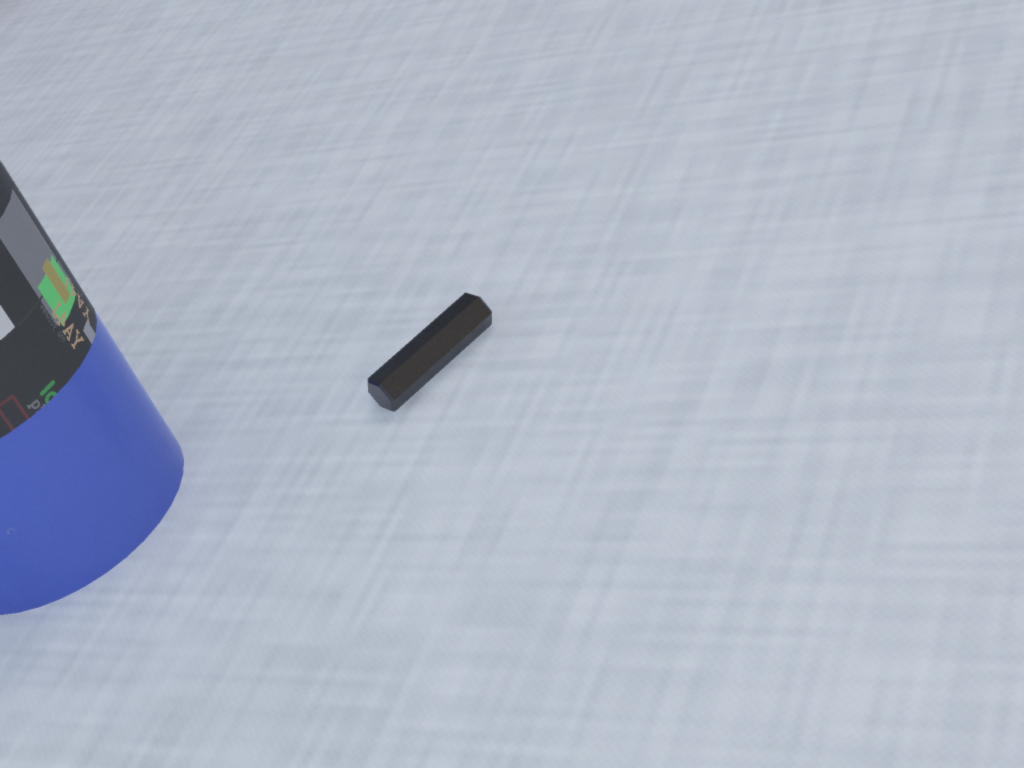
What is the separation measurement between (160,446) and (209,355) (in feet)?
0.15

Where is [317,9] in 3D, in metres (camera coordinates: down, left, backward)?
(-0.122, 0.063, -0.553)

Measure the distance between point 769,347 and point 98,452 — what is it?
0.14 m

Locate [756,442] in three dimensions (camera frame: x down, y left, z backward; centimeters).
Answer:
(1.1, -4.5, -31.4)

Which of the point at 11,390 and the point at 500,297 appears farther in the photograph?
the point at 500,297

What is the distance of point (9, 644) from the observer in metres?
0.35

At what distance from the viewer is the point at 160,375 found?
16.11 inches

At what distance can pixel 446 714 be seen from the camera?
0.947ft

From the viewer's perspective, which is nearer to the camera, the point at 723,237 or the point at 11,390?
the point at 11,390

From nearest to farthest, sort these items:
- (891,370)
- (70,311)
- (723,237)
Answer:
1. (891,370)
2. (70,311)
3. (723,237)

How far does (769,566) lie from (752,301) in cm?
7.6

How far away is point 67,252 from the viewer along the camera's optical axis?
1.575 ft

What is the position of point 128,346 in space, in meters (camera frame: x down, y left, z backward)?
(-0.009, 0.096, -0.426)

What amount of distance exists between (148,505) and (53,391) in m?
0.04

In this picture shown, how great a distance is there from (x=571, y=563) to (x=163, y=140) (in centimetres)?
26.3

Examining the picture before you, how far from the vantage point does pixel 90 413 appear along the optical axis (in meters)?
0.34

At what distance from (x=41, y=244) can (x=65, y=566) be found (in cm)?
6.6

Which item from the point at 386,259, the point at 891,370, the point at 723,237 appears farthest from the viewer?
the point at 386,259

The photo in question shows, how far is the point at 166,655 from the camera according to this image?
0.33 m

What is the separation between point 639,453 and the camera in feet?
1.06

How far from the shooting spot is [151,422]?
365 millimetres

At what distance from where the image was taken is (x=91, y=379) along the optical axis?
13.60 inches

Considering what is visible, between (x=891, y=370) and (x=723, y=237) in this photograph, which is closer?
(x=891, y=370)
